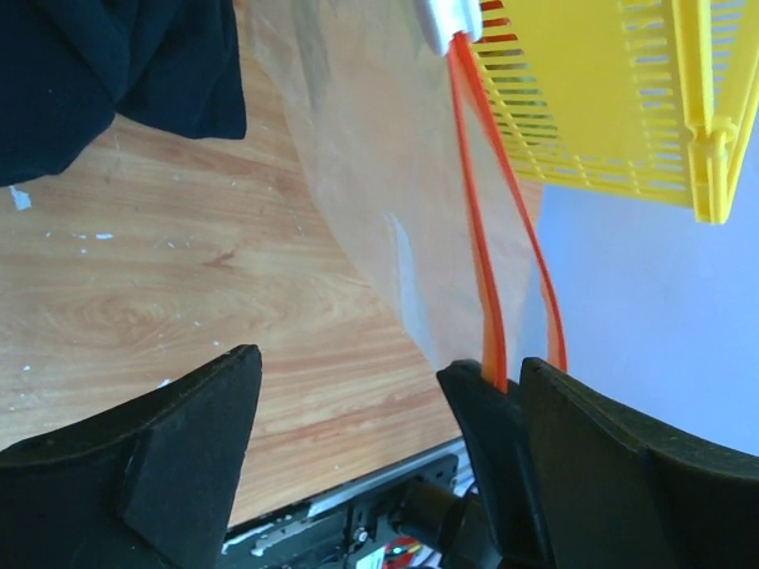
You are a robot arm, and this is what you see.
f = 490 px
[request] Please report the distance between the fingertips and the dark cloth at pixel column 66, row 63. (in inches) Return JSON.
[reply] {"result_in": 6.4}
